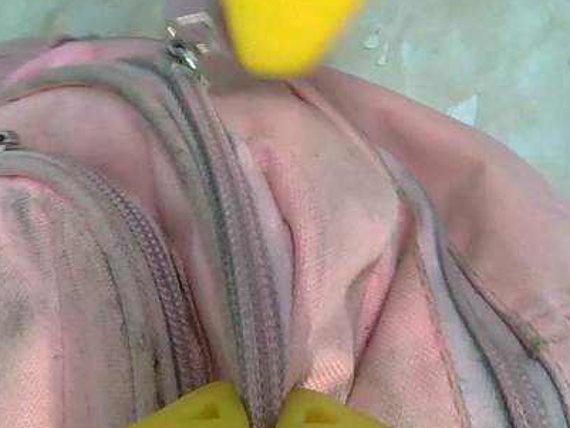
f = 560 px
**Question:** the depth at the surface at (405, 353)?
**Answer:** about 110 millimeters

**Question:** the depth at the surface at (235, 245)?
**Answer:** about 99 millimeters

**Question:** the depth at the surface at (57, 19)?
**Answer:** about 350 millimeters

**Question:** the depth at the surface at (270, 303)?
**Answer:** about 94 millimeters

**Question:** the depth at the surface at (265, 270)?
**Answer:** about 97 millimeters

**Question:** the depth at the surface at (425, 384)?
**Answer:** about 106 millimeters

